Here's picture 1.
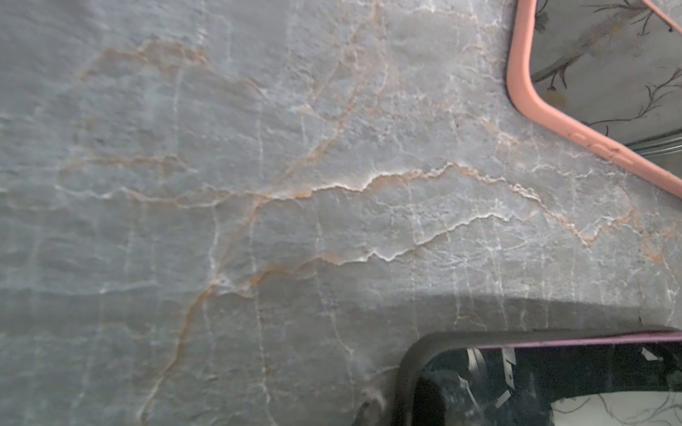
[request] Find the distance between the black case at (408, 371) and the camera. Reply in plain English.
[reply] The camera sees the black case at (408, 371) at a depth of 9.6 cm.
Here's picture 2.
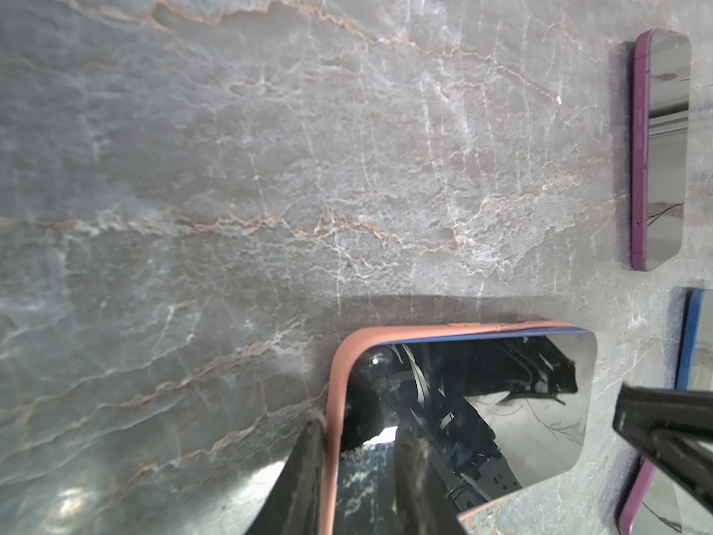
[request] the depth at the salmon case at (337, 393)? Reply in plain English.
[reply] Seen from the camera, the salmon case at (337, 393) lies at a depth of 9.1 cm.
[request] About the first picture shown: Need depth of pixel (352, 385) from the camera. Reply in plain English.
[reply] Looking through the camera, pixel (352, 385) is about 10.2 cm away.
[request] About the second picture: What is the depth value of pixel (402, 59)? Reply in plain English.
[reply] The z-distance from the camera to pixel (402, 59) is 10.8 cm.
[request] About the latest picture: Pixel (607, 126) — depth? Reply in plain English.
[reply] Pixel (607, 126) appears at a camera distance of 18.2 cm.
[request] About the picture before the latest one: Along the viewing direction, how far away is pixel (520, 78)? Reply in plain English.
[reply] Measured from the camera, pixel (520, 78) is 11.6 cm away.
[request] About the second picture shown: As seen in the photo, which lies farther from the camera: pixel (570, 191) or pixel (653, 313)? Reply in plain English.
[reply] As for pixel (570, 191) and pixel (653, 313), the farther away is pixel (653, 313).
